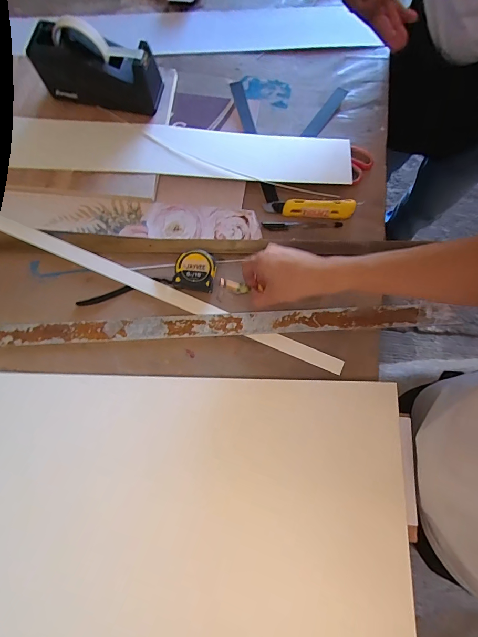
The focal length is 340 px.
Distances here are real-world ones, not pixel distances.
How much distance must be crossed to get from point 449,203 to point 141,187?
0.871 m

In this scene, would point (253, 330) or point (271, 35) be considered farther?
point (271, 35)

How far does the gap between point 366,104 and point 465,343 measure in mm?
1046

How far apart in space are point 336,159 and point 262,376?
426mm

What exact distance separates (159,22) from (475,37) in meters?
0.603

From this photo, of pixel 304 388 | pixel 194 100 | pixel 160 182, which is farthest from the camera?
pixel 194 100

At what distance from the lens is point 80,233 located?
60.2 cm

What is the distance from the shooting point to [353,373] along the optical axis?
550mm

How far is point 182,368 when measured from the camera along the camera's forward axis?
1.810 feet

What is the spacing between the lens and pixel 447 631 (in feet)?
3.886

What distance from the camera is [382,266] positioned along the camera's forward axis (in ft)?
1.311

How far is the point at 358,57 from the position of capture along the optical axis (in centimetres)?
69.1

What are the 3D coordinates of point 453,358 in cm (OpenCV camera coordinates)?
(84.6, 15.6, 132.4)

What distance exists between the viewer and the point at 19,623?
0.523 meters

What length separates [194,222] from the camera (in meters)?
0.602

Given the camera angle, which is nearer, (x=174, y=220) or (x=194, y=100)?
(x=174, y=220)

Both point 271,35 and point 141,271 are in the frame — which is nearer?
point 141,271

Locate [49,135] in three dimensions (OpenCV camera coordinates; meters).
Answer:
(-0.355, -0.344, 0.629)

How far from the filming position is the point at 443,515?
44.8 cm

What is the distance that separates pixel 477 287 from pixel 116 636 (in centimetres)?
79.2

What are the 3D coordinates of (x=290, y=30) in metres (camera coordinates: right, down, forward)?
(0.110, -0.614, 0.714)

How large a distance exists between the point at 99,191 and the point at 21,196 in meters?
0.143

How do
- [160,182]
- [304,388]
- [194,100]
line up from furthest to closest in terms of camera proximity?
[194,100] > [160,182] > [304,388]
